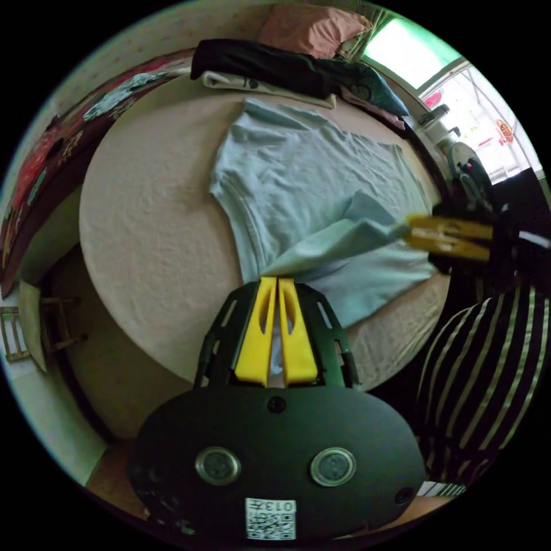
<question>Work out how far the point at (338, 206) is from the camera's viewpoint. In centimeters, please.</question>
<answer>It's about 20.2 cm away.</answer>
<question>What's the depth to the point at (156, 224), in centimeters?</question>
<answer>14.1 cm.</answer>
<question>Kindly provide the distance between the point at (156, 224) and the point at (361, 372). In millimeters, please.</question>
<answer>~323 mm</answer>
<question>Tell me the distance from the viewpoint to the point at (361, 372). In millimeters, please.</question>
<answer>Its depth is about 192 mm.</answer>
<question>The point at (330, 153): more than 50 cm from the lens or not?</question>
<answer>No.</answer>
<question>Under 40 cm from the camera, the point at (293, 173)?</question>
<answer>Yes.</answer>
